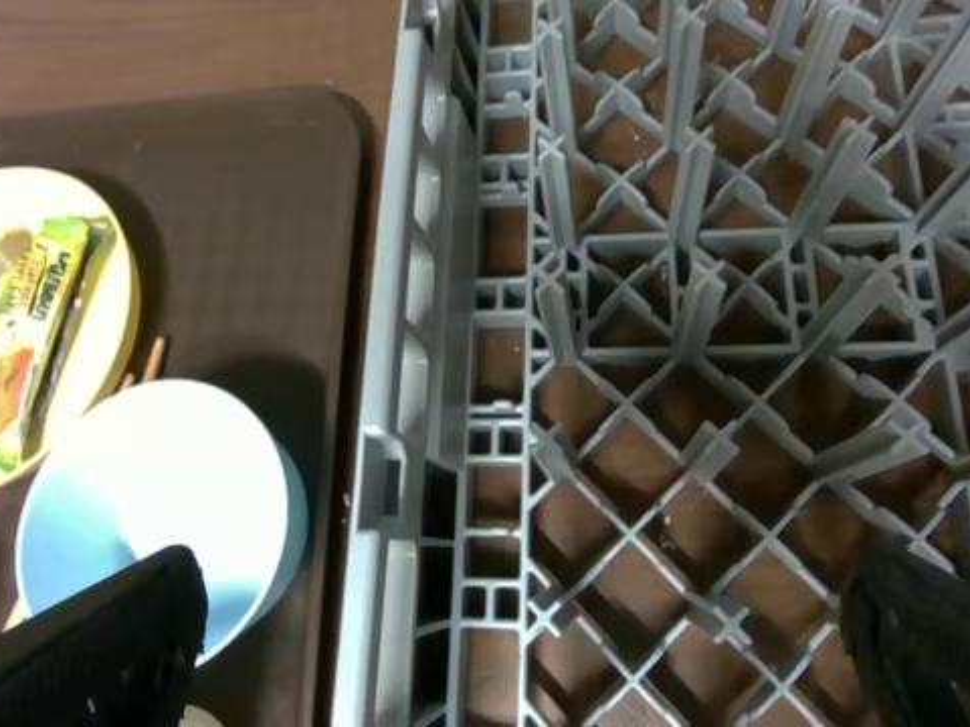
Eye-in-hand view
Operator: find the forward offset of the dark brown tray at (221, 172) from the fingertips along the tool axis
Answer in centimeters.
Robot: About 30.2cm
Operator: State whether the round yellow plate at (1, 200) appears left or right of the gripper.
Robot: Left
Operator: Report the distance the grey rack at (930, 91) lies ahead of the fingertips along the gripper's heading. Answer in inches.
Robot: About 9.0in
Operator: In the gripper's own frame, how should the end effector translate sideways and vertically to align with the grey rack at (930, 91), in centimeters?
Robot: Right: 17.5cm, then up: 6.1cm
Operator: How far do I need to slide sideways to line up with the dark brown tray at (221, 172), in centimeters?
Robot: Left: 16.5cm
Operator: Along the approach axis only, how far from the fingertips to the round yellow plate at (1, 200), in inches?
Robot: About 11.6in
